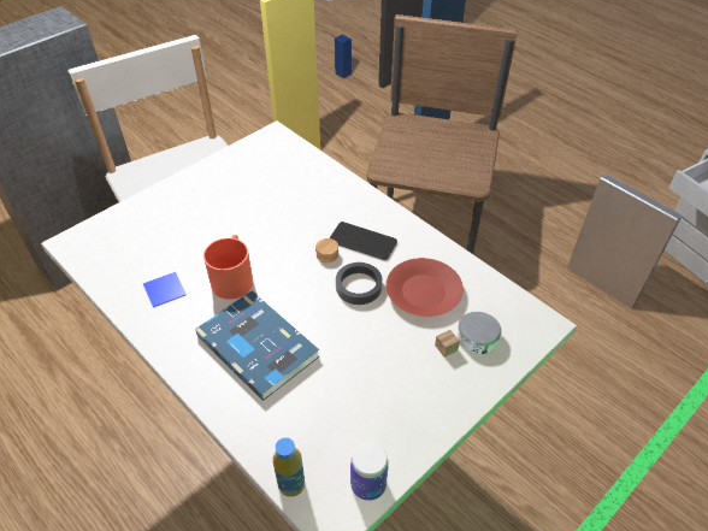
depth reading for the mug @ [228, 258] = 138 cm
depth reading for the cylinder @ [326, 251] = 141 cm
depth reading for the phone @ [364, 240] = 146 cm
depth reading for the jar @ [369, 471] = 99 cm
